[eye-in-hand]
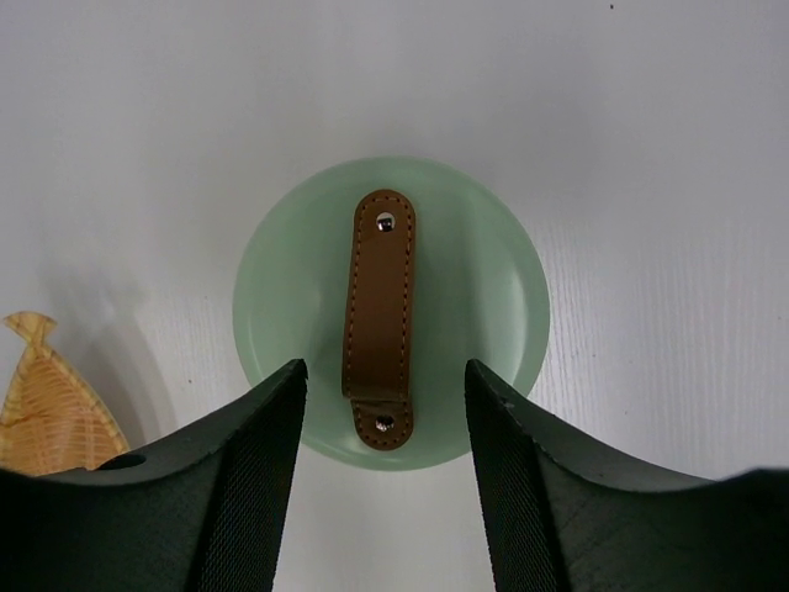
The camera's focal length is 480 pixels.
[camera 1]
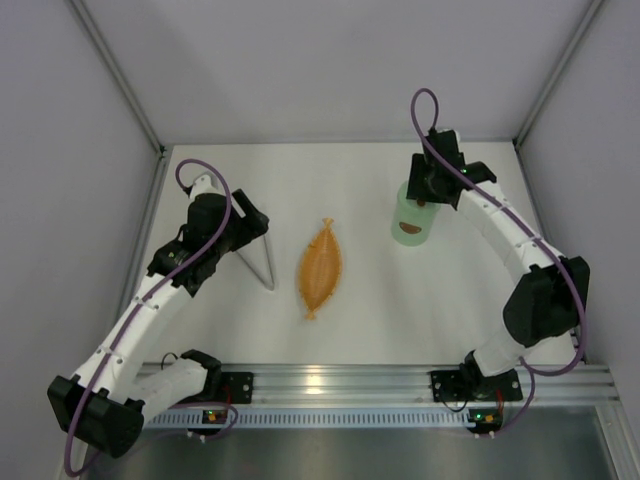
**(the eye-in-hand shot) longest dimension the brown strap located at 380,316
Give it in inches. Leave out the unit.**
3.2

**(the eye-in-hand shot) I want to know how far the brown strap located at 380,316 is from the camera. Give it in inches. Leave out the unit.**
5.6

